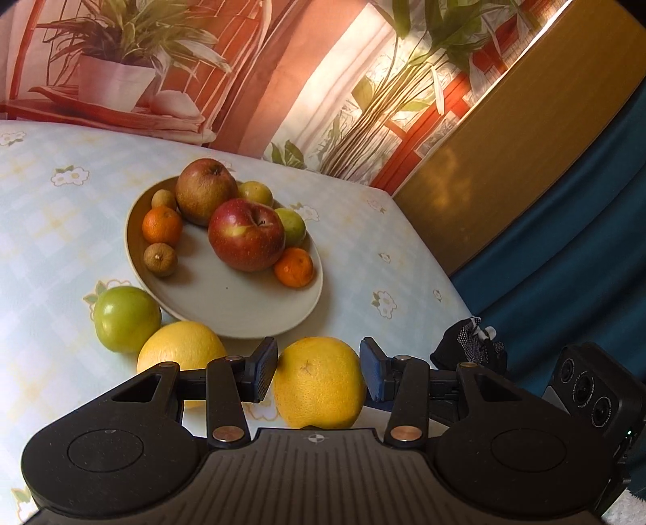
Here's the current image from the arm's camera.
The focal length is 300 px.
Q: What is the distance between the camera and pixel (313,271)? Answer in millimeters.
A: That's 299 mm.
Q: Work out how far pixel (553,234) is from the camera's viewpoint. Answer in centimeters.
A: Close to 59.6 cm.
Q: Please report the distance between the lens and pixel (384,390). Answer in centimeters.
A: Close to 10.4 cm.
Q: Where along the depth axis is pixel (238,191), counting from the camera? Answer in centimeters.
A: I'd say 30.1 cm.
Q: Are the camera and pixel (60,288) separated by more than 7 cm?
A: Yep.
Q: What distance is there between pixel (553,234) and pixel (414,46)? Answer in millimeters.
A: ~560 mm
